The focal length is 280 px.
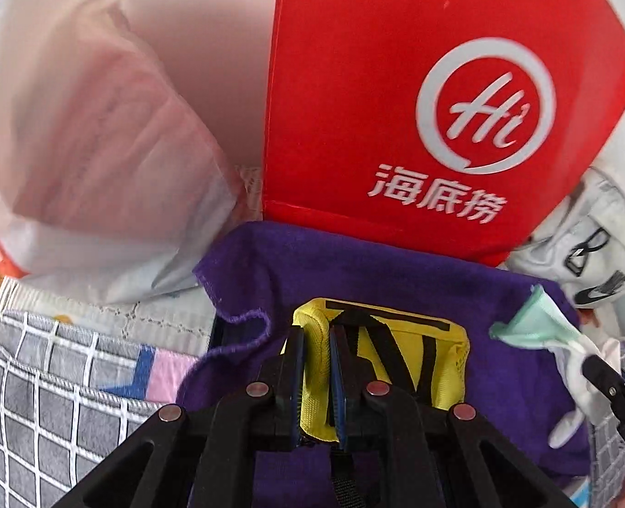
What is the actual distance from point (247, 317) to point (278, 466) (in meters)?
0.09

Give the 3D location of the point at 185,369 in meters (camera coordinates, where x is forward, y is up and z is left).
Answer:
(0.162, -0.076, 0.084)

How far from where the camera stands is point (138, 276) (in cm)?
14.9

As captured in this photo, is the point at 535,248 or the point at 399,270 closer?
the point at 399,270

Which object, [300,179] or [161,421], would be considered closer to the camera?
[161,421]

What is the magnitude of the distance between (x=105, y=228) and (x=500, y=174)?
21.9 cm

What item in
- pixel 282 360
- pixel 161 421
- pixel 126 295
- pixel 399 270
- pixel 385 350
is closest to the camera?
pixel 161 421

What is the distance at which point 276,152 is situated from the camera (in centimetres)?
15.4

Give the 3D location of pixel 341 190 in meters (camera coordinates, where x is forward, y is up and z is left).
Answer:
(0.172, 0.040, -0.018)

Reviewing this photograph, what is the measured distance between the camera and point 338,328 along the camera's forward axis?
11.6 cm

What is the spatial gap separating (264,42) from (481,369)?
31.3 cm

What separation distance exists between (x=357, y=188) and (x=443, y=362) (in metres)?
0.11

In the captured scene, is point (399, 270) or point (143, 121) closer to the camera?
point (143, 121)

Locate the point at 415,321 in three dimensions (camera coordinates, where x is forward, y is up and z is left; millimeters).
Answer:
(143, -37, -56)

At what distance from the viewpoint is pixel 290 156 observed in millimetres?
156

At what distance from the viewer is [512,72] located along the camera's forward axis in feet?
0.29

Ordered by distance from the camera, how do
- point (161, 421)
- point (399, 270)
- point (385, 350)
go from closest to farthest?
point (161, 421) < point (385, 350) < point (399, 270)

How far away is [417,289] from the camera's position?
211mm

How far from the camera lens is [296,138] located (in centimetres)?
14.4

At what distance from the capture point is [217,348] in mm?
132

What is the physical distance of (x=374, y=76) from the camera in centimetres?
10.9

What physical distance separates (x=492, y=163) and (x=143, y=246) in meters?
0.21

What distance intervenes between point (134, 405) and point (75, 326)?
0.258 ft
